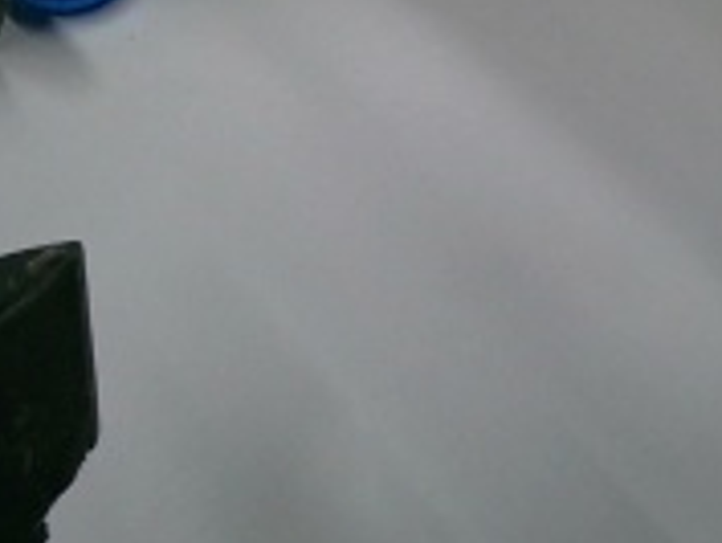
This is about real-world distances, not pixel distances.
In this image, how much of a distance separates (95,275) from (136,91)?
0.048m

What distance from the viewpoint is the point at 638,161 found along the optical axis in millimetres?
171

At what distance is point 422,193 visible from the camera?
173 millimetres

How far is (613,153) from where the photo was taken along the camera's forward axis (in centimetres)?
17.3

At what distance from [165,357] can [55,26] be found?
0.098 metres

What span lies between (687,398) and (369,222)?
6.5 cm

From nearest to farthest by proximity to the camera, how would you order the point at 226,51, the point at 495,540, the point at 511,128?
the point at 495,540
the point at 511,128
the point at 226,51

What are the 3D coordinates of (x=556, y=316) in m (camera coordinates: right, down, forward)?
(0.034, 0.008, 0.154)

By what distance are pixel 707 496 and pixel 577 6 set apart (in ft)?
0.377

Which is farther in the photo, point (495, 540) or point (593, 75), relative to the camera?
point (593, 75)

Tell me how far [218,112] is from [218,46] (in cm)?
2.1

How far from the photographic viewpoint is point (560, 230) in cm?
16.4

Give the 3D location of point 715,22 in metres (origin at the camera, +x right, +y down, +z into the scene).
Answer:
(0.080, -0.056, 0.191)

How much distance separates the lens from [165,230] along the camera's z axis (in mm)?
174

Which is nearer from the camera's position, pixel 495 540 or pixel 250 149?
pixel 495 540

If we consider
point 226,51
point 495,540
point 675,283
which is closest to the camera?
point 495,540

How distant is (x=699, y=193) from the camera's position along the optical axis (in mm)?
166

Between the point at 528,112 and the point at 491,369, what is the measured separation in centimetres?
6.0

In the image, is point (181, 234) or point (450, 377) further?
point (181, 234)

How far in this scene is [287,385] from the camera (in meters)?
0.153

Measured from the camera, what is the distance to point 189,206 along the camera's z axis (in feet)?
0.580

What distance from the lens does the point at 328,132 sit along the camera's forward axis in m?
0.184

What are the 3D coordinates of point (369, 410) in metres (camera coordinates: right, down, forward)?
(0.002, 0.023, 0.149)
